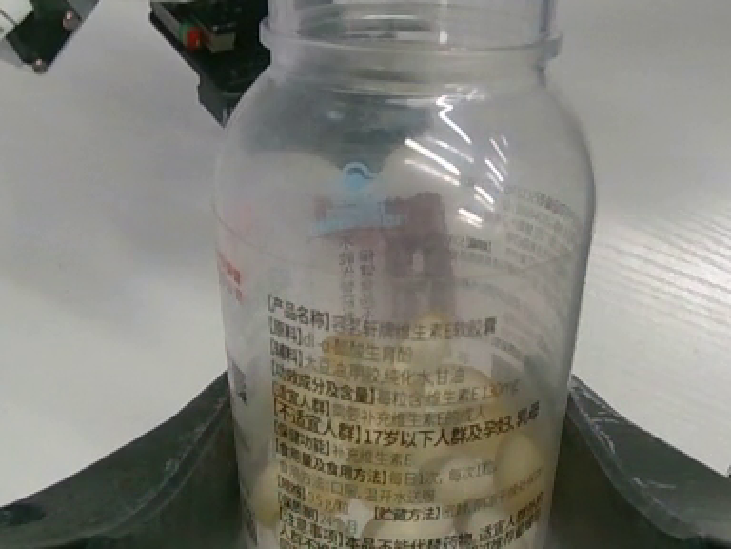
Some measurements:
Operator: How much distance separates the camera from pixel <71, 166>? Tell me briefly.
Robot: I'd say 498mm.
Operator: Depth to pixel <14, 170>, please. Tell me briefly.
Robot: Around 507mm.
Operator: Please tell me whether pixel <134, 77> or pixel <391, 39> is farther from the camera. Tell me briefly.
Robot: Pixel <134, 77>.
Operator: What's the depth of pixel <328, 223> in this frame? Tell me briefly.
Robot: Depth: 89mm.
